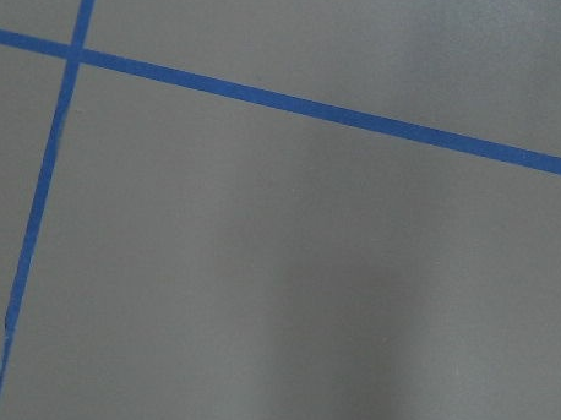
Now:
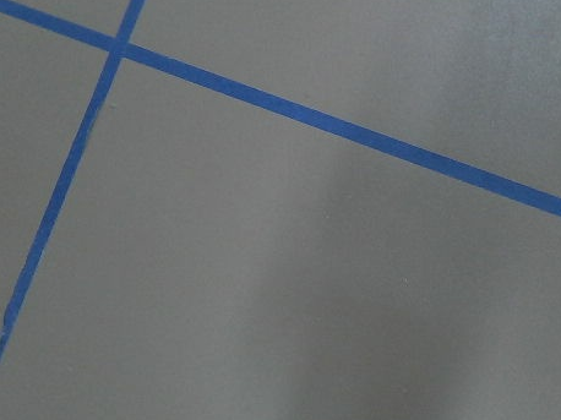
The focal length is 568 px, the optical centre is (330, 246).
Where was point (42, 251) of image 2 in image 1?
[31, 256]
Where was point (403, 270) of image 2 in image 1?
[369, 230]
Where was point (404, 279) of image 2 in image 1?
[371, 238]
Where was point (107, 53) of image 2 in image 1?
[64, 60]
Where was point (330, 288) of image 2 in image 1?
[304, 255]
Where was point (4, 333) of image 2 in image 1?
[7, 337]
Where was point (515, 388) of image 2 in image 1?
[483, 325]
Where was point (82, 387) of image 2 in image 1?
[88, 377]
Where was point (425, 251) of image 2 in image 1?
[387, 210]
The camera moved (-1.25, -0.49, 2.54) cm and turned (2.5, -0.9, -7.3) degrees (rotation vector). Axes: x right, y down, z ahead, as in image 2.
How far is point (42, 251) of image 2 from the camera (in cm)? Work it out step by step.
Match in image 1: (31, 256)
Lens distortion: small
With the camera's turn undone = (31, 256) rotated by (-2.5, 0.9, 7.3) degrees = (42, 243)
Shift in y = 243 - 251 = -8 px, too small to triangulate
Estimated depth ≈ 38.0 cm
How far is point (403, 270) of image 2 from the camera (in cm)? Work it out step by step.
Match in image 1: (369, 230)
Lens distortion: small
With the camera's turn undone = (369, 230) rotated by (-2.5, 0.9, 7.3) degrees = (378, 260)
Shift in x = 378 - 403 = -25 px
Pixels from centre = 378 - 330 = 48 px
Depth = (focal length · move right - pixels from centre · move ahead) / shift = (568 · (-1.25) - 48 · 2.54) / (-25) = (-710 - 121.92) / (-25) = -831.92 / (-25) = 33.3 cm
